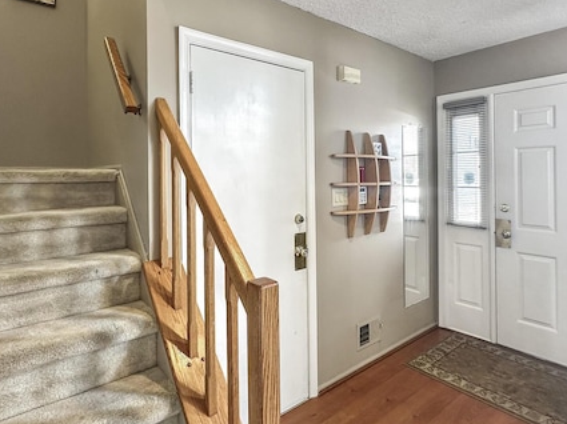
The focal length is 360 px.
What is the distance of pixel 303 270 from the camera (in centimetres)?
228

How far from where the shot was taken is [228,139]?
189 cm

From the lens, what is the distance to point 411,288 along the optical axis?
312 centimetres

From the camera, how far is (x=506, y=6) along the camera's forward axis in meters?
2.17

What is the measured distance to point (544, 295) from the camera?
2.73 meters

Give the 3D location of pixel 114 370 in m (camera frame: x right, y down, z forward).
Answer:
(-0.64, 0.59, 1.42)

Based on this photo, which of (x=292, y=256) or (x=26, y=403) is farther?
(x=292, y=256)

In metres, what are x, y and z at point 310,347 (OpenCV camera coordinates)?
(0.16, 0.83, 2.34)

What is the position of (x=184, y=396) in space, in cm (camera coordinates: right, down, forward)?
(-34, 63, 132)

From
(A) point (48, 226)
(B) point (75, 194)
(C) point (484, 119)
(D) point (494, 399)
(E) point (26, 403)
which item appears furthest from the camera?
(C) point (484, 119)

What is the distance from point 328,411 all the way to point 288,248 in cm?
98

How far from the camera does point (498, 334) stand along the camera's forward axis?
300 cm

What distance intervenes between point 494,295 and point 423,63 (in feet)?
6.71

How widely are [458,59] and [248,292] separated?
10.1 feet

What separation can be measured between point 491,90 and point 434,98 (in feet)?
1.67

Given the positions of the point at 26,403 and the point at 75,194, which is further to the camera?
the point at 75,194

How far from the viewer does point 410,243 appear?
3099 mm

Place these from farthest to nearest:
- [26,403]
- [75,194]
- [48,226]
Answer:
[75,194] > [48,226] > [26,403]

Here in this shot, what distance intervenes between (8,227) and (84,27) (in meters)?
1.84

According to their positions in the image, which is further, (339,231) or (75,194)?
(339,231)

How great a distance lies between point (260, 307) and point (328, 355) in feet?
5.57

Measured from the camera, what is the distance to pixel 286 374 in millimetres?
2232

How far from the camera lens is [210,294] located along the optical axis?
128cm
